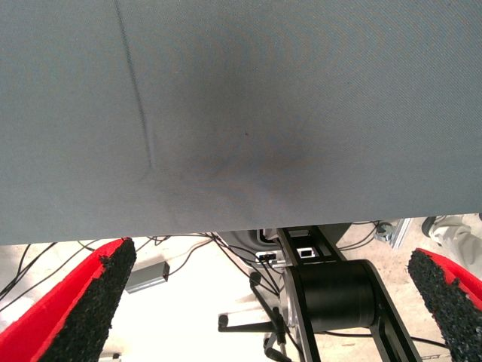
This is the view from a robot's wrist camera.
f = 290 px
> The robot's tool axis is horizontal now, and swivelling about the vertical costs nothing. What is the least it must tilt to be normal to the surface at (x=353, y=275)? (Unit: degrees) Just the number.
11
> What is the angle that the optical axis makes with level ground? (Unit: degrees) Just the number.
60
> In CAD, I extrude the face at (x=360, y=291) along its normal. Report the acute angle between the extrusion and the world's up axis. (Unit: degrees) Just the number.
52
